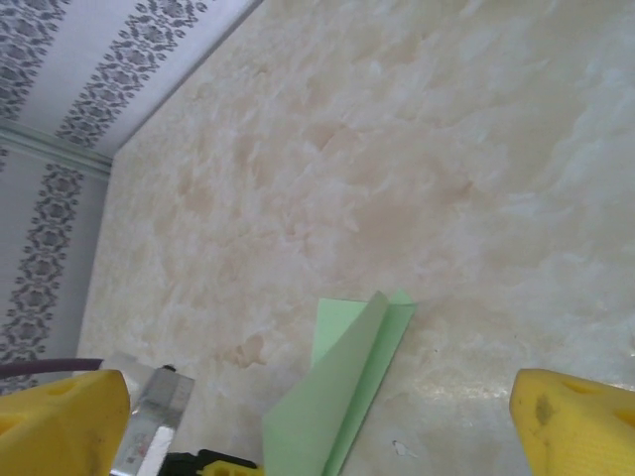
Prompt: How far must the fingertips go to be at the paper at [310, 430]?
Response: ~164mm

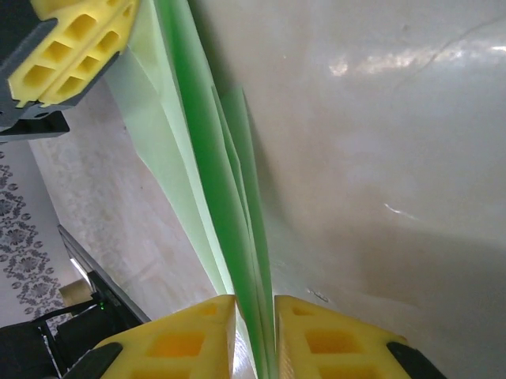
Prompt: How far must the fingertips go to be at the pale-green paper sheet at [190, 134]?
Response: ~62mm

